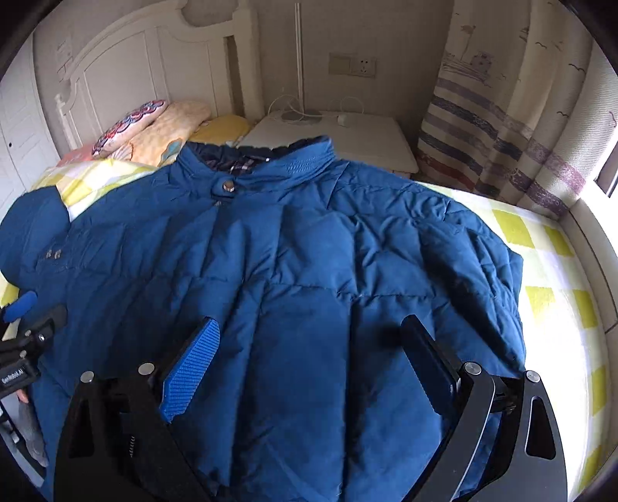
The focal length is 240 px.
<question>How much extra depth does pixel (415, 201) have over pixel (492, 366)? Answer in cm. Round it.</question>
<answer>10</answer>
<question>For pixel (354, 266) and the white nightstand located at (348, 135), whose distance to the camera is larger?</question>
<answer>white nightstand located at (348, 135)</answer>
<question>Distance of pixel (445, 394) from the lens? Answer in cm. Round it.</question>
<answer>7</answer>
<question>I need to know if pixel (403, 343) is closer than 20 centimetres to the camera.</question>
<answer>yep</answer>
